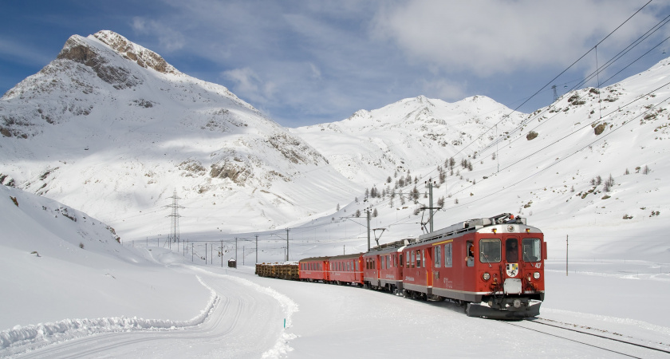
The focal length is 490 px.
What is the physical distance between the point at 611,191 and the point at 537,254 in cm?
5079

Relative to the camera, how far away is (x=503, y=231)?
57.3ft

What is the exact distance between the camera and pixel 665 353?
10539 mm

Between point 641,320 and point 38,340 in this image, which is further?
point 641,320

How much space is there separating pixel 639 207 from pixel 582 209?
6.57m

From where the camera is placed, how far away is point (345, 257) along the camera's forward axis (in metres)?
43.6

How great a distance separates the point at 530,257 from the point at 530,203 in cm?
5377

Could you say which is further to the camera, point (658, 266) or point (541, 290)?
point (658, 266)

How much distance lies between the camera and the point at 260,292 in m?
35.9

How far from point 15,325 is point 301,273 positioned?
45.9 meters

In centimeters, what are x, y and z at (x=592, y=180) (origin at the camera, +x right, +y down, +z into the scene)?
(3455, 16, 6569)

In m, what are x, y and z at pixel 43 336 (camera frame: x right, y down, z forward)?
(-6.67, 3.59, 11.20)

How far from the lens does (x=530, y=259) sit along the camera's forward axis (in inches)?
687

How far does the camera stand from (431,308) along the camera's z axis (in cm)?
2133

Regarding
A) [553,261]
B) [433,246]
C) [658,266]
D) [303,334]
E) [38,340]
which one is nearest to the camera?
[38,340]

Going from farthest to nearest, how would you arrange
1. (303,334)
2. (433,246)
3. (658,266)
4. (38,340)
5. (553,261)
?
(553,261)
(658,266)
(433,246)
(303,334)
(38,340)

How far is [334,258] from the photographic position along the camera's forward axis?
154ft

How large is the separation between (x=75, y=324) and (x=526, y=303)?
547 inches

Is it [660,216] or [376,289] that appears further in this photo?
[660,216]

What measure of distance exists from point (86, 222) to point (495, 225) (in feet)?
119

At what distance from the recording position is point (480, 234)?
17.4 meters

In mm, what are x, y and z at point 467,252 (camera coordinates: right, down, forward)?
(4820, 2649, 17750)

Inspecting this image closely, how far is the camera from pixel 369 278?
37094mm
